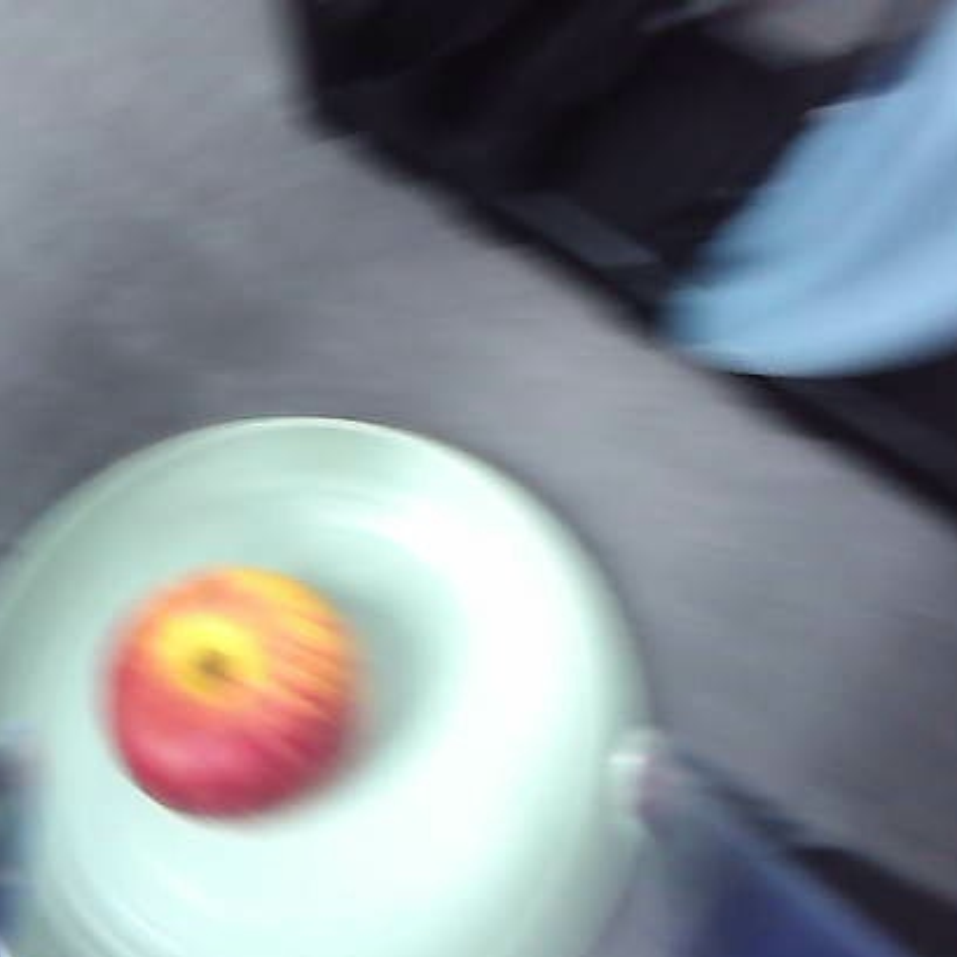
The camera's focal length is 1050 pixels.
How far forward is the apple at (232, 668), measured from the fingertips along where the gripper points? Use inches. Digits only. 4.7
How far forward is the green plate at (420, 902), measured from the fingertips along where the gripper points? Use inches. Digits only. 5.3
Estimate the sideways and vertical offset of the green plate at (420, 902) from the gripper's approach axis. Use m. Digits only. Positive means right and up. 0.024, -0.131
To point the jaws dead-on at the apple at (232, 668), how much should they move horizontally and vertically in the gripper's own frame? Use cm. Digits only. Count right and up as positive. -2.6, -4.8
